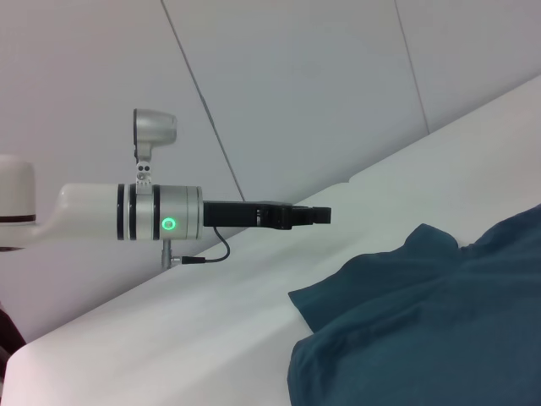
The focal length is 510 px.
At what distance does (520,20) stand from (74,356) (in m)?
1.00

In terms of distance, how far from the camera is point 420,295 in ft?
1.63

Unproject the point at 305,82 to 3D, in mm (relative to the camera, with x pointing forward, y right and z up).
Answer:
(891, 53, 213)

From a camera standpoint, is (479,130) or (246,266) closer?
(246,266)

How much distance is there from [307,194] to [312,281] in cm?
32.3

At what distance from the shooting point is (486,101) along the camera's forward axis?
3.413 ft

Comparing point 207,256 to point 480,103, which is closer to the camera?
point 207,256

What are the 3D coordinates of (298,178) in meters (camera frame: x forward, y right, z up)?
(0.927, 0.043, 0.048)

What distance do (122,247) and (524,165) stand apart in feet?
2.02

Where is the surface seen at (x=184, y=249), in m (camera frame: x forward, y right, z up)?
(0.874, -0.154, -0.076)

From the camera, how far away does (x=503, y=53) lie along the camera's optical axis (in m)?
1.03

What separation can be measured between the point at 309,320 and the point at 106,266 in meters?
0.42

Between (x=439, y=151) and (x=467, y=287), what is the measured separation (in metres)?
0.44

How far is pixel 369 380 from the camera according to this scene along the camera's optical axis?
42.4cm

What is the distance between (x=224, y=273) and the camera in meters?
0.75

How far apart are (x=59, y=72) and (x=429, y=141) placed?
24.90 inches

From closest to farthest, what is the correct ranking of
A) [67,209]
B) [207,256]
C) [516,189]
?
1. [67,209]
2. [516,189]
3. [207,256]

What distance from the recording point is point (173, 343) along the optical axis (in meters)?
0.63

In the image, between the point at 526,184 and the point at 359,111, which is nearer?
the point at 526,184

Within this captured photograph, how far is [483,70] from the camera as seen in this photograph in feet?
3.34

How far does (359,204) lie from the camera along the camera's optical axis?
80.4 centimetres

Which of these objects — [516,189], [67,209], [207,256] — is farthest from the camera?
[207,256]

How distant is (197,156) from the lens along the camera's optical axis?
85.0 centimetres
